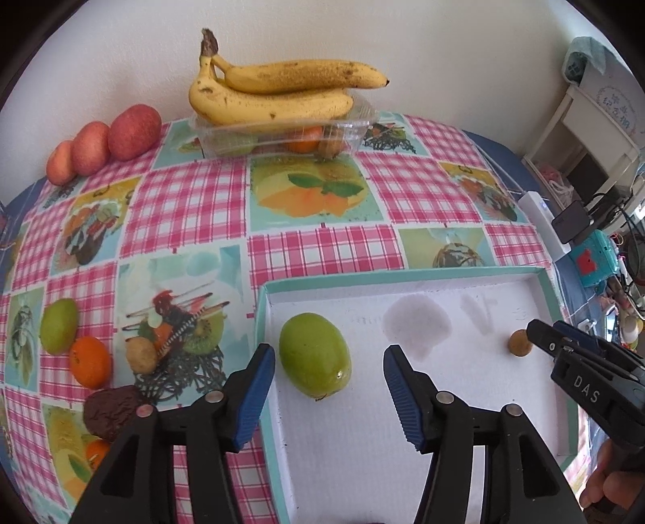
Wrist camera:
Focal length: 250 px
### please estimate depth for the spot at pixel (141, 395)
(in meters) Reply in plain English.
The range from the camera to the spot at pixel (141, 395) is 0.119 m.

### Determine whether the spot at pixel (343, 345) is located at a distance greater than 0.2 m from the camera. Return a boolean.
False

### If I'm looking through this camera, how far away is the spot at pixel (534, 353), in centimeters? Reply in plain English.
From the viewpoint of this photo, the spot at pixel (534, 353) is 17.9 cm away.

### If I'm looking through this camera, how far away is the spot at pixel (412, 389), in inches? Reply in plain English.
From the viewpoint of this photo, the spot at pixel (412, 389) is 3.2 in away.

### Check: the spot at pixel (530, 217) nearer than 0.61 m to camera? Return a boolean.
True

